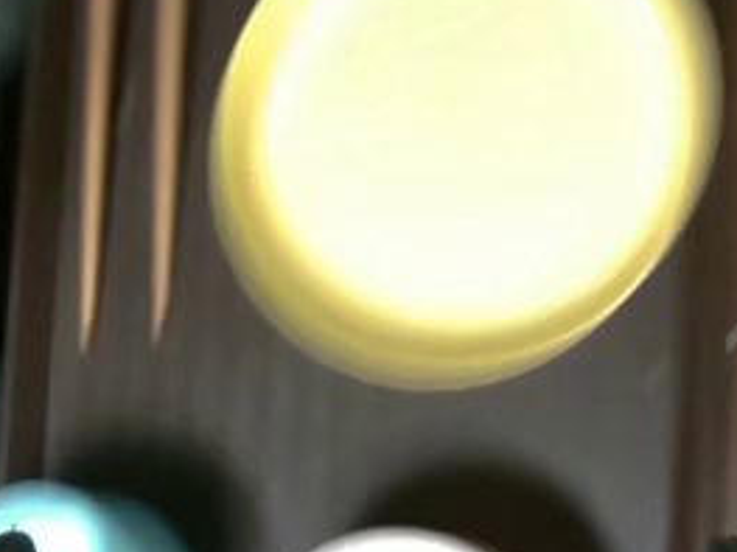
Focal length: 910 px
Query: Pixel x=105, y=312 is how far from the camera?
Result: around 40.7 cm
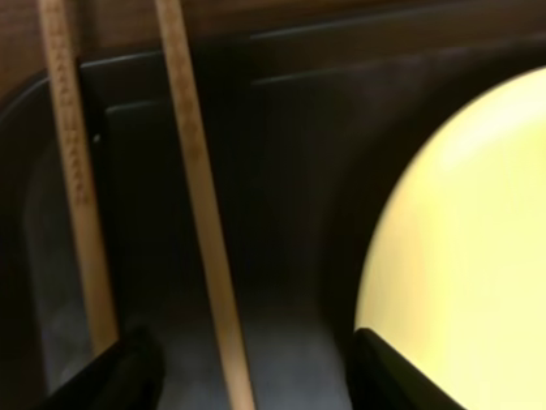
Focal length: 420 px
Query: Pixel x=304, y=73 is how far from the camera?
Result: around 15.1 cm
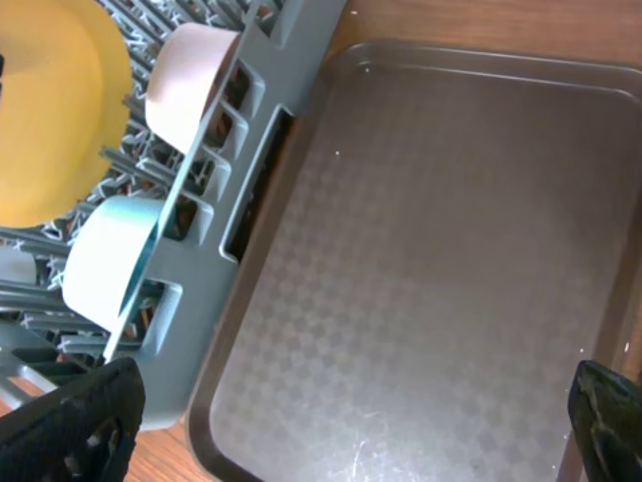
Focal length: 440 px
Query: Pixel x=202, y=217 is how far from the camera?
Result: around 36.9 cm
